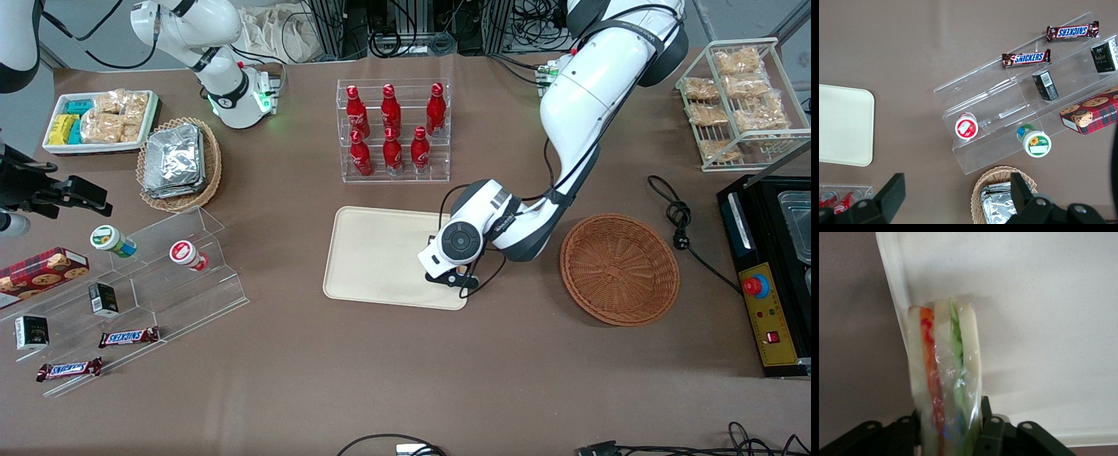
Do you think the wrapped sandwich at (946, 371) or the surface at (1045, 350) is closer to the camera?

wrapped sandwich at (946, 371)

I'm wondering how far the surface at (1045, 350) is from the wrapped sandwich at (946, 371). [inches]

4.2

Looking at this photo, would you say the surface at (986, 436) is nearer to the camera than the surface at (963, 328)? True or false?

true

